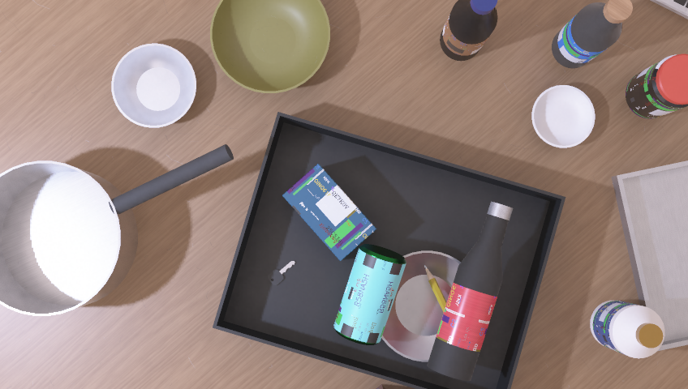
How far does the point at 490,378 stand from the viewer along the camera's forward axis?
1.315 meters

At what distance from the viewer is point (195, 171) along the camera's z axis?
1.196m

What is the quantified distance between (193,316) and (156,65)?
0.358 m

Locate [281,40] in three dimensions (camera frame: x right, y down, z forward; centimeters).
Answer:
(-8.9, -21.9, 133.7)

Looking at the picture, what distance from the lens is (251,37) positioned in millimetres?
1337

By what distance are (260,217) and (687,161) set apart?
597 millimetres

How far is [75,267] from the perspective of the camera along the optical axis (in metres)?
1.322

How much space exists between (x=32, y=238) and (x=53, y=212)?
0.151ft

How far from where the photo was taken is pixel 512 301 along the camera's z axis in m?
1.320

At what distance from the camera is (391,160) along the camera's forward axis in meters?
1.329

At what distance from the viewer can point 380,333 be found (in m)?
1.252

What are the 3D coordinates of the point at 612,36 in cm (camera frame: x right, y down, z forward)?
(33.5, -19.7, 117.9)

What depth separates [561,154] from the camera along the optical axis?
1.332 metres

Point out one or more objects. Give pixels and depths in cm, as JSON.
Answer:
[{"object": "bottle", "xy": [590, 32], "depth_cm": 117.9}, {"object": "bowl", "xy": [153, 85], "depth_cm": 133.4}]

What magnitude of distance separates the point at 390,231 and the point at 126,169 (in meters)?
0.383
